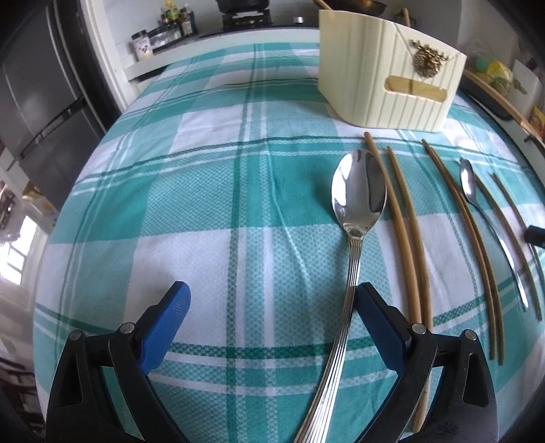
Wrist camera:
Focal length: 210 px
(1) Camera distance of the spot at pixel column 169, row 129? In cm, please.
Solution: 22.2 cm
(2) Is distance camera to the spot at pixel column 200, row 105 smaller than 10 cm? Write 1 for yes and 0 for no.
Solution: 0
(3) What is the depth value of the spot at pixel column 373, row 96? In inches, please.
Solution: 6.3 in
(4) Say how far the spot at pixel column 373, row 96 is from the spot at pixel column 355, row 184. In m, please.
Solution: 0.107 m
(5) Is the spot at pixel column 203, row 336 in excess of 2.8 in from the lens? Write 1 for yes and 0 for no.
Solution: 1
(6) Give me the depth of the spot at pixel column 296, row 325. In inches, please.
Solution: 4.2 in
